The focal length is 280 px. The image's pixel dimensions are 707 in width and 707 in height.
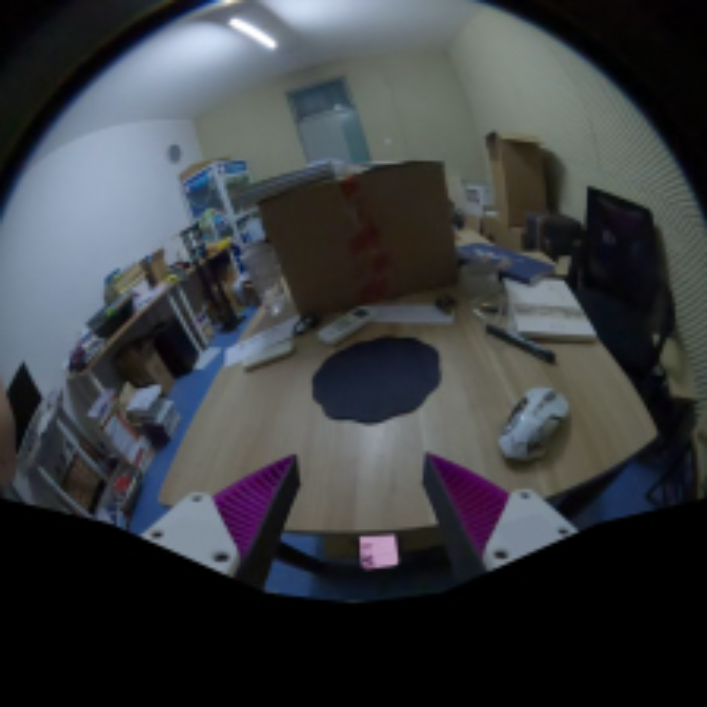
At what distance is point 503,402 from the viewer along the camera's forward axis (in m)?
0.340

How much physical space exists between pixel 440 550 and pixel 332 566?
1.286ft

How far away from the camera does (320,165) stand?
0.533m

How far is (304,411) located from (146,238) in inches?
118.35

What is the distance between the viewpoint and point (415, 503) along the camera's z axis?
10.48 inches

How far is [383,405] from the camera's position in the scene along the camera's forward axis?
39.6 centimetres

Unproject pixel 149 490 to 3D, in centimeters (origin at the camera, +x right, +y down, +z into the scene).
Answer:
(-120.3, 81.4, 111.3)

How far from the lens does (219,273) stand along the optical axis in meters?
2.583

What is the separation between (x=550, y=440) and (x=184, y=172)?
4058mm

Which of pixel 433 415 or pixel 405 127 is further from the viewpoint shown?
pixel 405 127

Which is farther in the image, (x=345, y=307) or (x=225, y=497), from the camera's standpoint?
(x=345, y=307)

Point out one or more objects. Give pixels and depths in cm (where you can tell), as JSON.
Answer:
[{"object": "grey mouse", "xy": [538, 421], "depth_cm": 25.8}, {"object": "dark monitor", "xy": [620, 238]}, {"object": "wooden table", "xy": [301, 437], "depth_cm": 38.6}, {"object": "dark round mouse mat", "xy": [377, 380], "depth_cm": 44.3}, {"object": "large cardboard box", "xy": [367, 241], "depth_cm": 57.3}]

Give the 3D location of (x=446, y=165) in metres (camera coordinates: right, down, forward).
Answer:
(1.252, -2.530, 2.939)

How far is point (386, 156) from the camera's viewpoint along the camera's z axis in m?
2.974

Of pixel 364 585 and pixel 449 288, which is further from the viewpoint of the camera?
pixel 364 585

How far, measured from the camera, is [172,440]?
144.1 centimetres

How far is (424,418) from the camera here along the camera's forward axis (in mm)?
361

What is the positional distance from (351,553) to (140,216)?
3.319m
